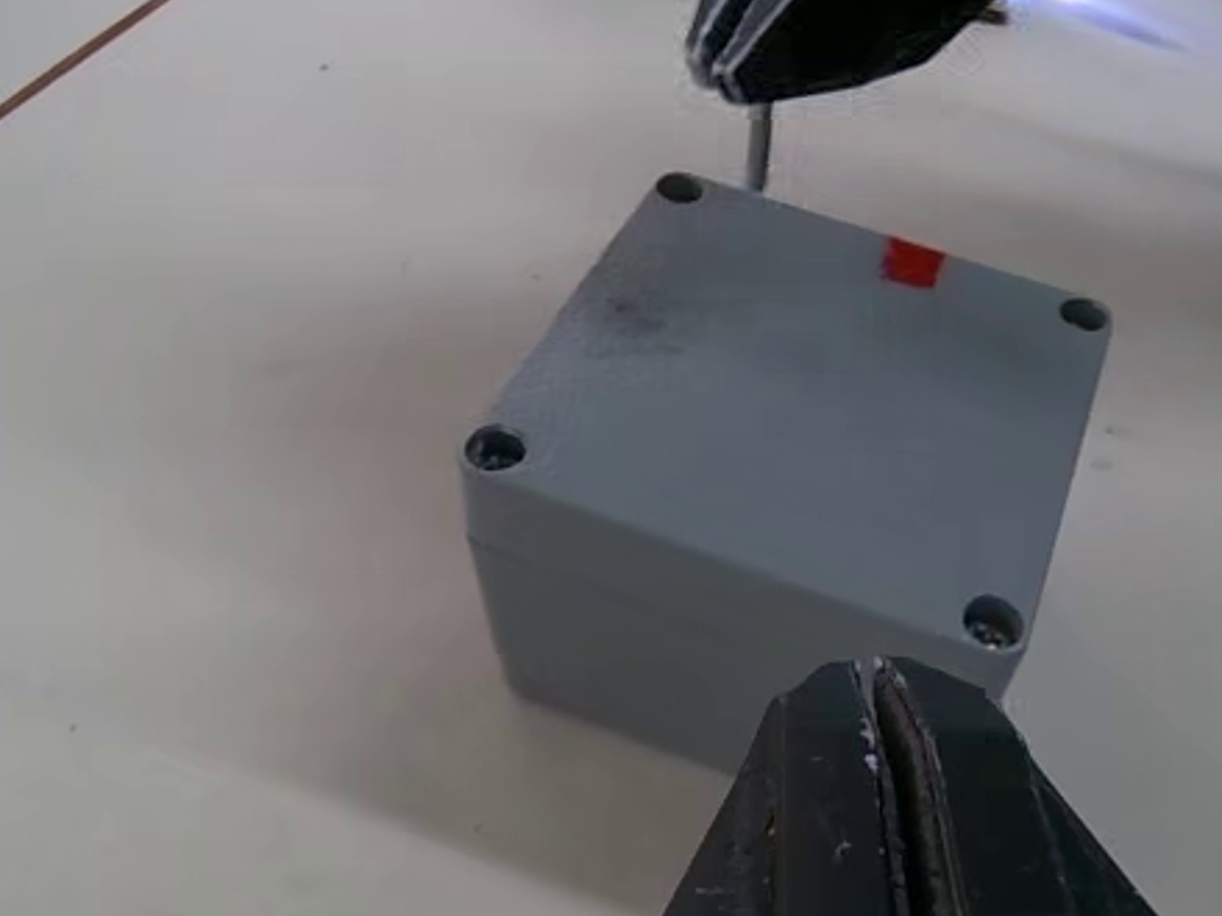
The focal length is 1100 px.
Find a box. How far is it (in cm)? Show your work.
Pixel: (778, 455)
Edge pixels: (497, 406), (1042, 576)
Span in pixels = √((1042 − 497)² + (576 − 406)²) = 571 px
Real span ≈ 7.3 cm
Depth = focal length × real span ÷ span in pixels = 1100 × 7.3 ÷ 571 = 14.1 cm
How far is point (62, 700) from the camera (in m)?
0.168
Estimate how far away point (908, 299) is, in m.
0.165
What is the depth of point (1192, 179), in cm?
28.7
